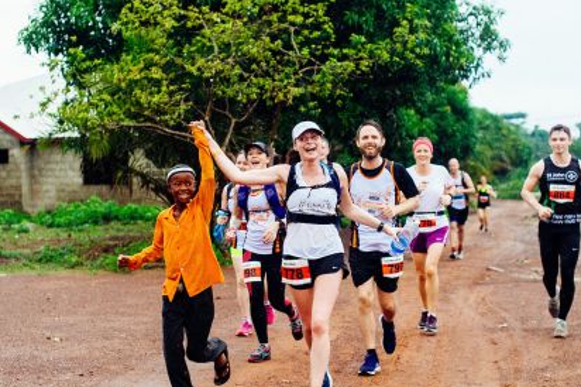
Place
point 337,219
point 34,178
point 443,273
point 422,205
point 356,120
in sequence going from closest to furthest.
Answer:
point 337,219 < point 422,205 < point 443,273 < point 356,120 < point 34,178

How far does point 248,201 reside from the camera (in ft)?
32.1

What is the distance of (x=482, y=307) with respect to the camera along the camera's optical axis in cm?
1267

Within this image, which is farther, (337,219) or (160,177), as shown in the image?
(160,177)

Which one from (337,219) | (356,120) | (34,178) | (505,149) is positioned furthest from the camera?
(505,149)

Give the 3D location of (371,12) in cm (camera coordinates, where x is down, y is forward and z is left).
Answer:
(-371, 2010, -166)

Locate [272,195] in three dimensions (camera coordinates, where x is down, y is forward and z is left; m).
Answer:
(0.02, 9.68, 0.17)

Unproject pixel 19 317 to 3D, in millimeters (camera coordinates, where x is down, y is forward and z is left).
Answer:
(1585, 12769, 3485)

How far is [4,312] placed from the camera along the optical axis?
13225 millimetres

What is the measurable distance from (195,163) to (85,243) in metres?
3.45

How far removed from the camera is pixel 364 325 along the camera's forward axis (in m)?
8.65

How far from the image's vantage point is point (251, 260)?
31.2 feet

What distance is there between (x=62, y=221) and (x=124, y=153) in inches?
372

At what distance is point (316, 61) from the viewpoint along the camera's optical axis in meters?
19.0

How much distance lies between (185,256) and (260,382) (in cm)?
173

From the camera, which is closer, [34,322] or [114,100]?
[34,322]

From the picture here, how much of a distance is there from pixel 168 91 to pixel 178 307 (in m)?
11.1

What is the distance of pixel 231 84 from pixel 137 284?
4.12 metres

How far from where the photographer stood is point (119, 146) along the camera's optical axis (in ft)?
65.5

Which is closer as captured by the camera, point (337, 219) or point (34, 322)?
point (337, 219)

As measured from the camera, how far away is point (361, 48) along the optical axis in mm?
19660

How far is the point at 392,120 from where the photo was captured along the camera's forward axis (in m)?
25.3

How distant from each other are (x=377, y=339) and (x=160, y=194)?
11846 millimetres
